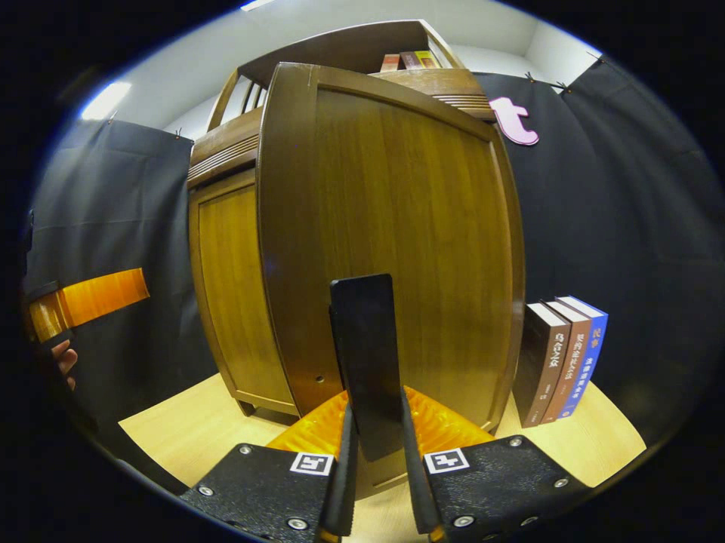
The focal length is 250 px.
The spot at column 411, row 229 sits 17.2 cm from the camera.
Between the spot at column 515, row 306 and the spot at column 542, row 127, the one more in the foreground is the spot at column 515, row 306.
From the viewpoint of this photo, the spot at column 237, row 236 is 37.9 cm away.
Looking through the camera, the spot at column 276, row 219 is about 11.9 cm away.
The range from the camera to the spot at column 231, row 423 is 43.4 cm.
The depth at the spot at column 236, row 306 is 39.7 cm.
As the crow flies, the spot at column 231, row 423 to the spot at column 411, row 229 is 66.4 cm.
